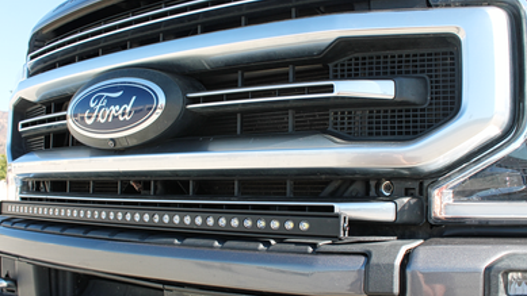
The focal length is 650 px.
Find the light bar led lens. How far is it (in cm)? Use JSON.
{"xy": [182, 218], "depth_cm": 126.4}
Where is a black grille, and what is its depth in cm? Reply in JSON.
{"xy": [325, 118], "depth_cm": 123.4}
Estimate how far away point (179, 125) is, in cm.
132.6
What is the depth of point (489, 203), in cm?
108.6
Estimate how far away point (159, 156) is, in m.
1.342
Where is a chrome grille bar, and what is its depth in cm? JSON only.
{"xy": [233, 2], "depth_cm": 132.1}
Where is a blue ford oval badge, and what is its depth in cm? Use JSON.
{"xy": [129, 108], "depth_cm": 135.1}
